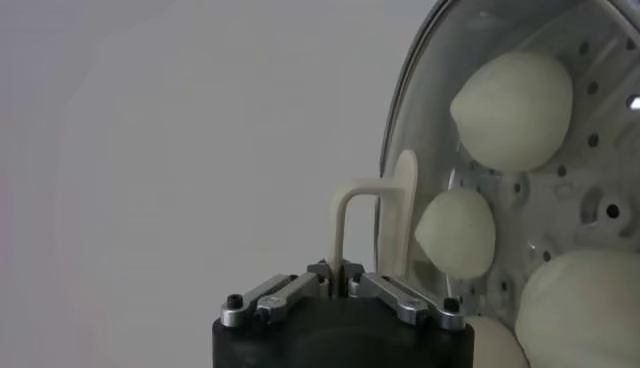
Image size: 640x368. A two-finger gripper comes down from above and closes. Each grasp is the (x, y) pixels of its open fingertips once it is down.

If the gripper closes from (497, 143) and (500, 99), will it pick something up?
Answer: No

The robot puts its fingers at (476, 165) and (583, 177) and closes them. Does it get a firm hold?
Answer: No

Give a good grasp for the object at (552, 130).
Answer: [[504, 181], [510, 55]]

